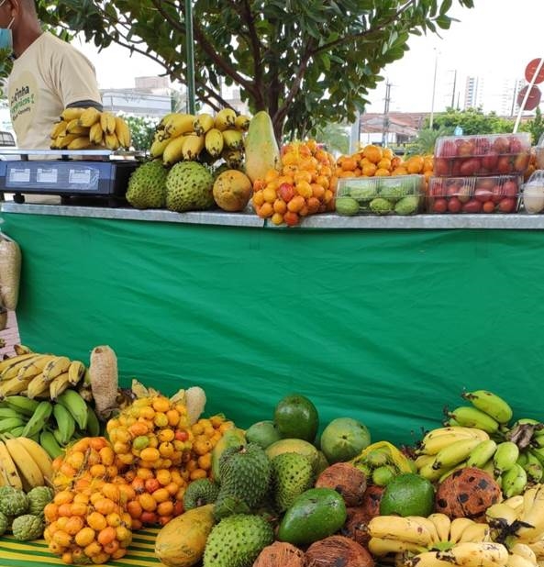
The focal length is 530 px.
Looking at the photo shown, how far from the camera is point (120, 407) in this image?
9.14 feet

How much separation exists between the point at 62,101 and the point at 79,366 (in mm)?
1865

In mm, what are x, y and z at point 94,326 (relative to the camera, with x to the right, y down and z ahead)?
(-1127, 271, 3373)

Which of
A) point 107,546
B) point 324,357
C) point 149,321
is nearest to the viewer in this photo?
point 107,546

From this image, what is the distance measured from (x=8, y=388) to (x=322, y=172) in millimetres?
1987

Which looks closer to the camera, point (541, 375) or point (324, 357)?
point (541, 375)

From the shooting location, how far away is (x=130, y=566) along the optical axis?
2004 millimetres

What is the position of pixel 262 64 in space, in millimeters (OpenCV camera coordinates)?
(-87, -2065, 5004)

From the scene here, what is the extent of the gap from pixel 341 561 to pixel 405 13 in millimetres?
4583

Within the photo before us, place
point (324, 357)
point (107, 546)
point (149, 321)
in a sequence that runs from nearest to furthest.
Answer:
1. point (107, 546)
2. point (324, 357)
3. point (149, 321)

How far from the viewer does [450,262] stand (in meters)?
2.29

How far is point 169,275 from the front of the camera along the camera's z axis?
3029 mm

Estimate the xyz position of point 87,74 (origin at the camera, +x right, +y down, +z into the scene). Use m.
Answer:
(-1.22, -1.39, 3.52)

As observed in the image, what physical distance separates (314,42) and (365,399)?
11.2 ft

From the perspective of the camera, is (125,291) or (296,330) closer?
(296,330)

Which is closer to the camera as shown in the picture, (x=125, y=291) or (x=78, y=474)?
(x=78, y=474)

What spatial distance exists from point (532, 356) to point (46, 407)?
235cm

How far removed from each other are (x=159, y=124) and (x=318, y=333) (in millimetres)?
1545

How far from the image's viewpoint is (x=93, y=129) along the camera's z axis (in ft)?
10.5

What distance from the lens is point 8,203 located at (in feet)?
11.7

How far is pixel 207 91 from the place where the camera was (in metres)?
5.45

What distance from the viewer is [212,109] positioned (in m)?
5.78

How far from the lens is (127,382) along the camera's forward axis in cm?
325
